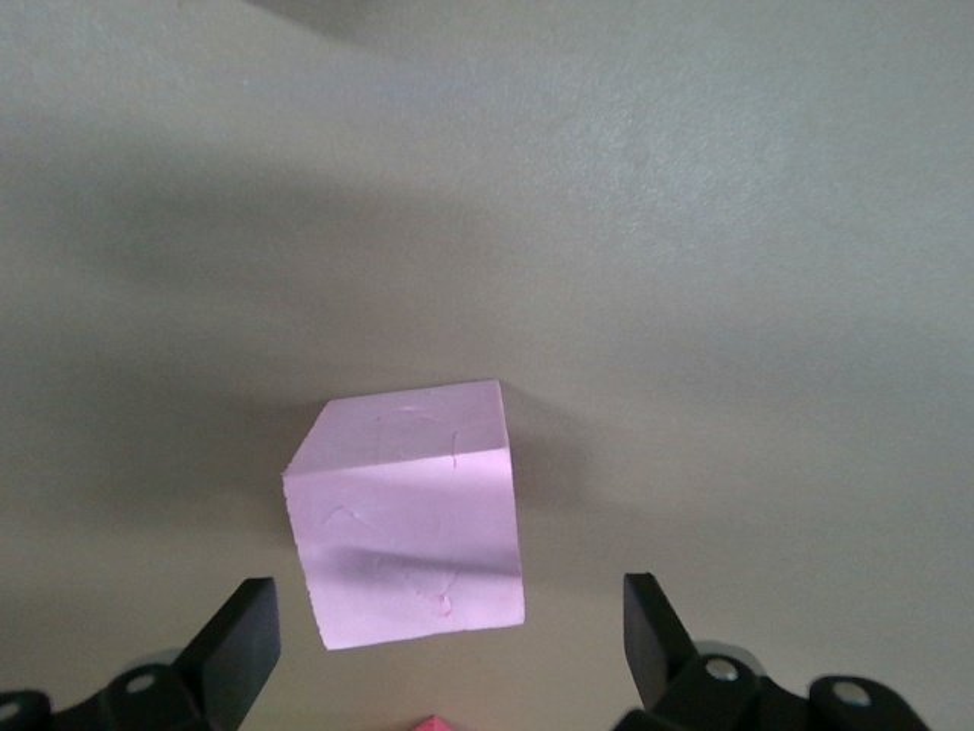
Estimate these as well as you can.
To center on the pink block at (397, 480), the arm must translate left.
